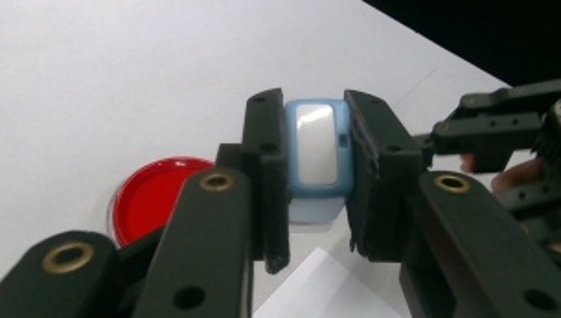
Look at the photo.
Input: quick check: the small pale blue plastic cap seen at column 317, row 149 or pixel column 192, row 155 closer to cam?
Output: The small pale blue plastic cap seen at column 317, row 149.
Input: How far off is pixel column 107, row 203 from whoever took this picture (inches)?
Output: About 8.6 inches.
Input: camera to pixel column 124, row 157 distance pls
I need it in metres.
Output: About 0.242 metres.
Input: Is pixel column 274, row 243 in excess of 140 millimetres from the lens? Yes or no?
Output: No.
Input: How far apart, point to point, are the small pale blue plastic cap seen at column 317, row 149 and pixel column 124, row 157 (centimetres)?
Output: About 17.5 centimetres.
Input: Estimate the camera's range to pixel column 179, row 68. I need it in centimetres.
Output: About 31.4 centimetres.
